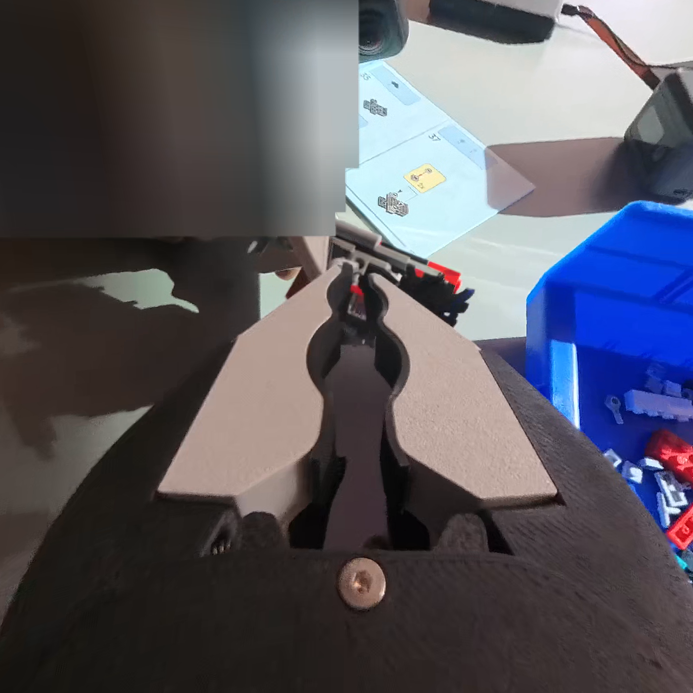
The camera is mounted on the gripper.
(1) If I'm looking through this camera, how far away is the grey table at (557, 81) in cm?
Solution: About 34.4 centimeters
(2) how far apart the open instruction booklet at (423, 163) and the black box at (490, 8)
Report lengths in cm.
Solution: About 22.0 centimeters
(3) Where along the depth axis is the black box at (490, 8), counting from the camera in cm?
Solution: About 36.2 centimeters
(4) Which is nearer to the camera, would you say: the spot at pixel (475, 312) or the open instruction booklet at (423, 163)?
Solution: The spot at pixel (475, 312)
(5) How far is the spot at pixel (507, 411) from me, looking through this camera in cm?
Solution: About 8.1 centimeters
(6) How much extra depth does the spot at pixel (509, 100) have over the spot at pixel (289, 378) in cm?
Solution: About 24.3 centimeters
